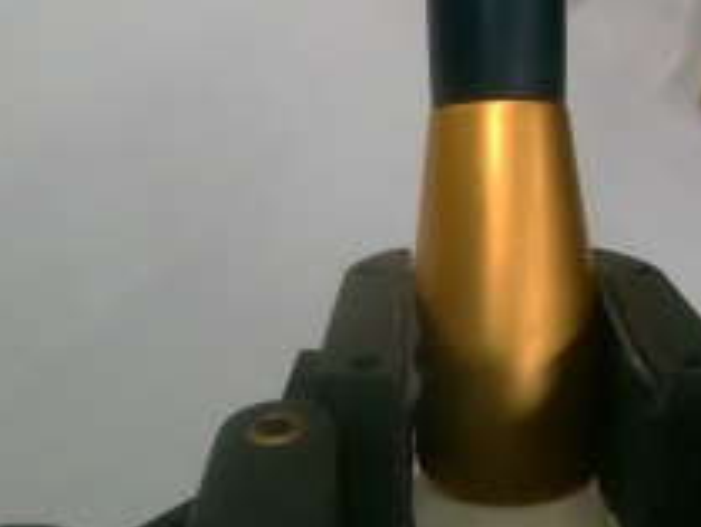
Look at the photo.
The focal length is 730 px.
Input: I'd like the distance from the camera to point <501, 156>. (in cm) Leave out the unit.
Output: 7.2
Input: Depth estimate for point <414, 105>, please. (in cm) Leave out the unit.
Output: 24.8
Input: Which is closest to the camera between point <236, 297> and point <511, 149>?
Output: point <511, 149>
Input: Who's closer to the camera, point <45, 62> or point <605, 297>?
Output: point <605, 297>
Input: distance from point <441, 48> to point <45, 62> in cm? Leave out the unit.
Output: 20.3
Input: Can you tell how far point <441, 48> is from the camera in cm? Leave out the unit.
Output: 7.5
